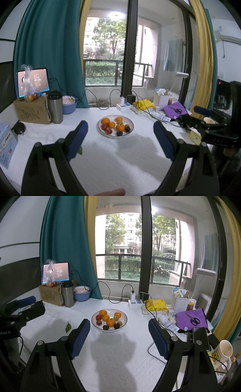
Range to the blue bowl at (70, 104)? Roughly is fine. Tell me briefly.

Depth: 479 millimeters.

Depth of the steel tumbler at (55, 106) from the viewer? Roughly is fine. Answer in a sentence.

The depth is 369 millimeters.

What's the distance to the white plate at (130, 130) from the camera position? Roughly is fine. Tell me briefly.

414 millimeters, roughly.

Depth to the point at (134, 156), please. Roughly is fine. Tell me briefly.

About 297 millimeters from the camera.

farther from camera: the point at (179, 115) or the point at (120, 67)? Answer in a sentence.

The point at (120, 67) lies farther out.

Along the viewing direction, how far away is the point at (89, 79)? Roughly is fine. Answer in a sentence.

The camera is 736 millimeters from the point at (89, 79).

Checking: how far is the point at (138, 118) from my camera right now? Roughly is fine. Answer in a sentence.

It's roughly 556 millimeters from the lens.

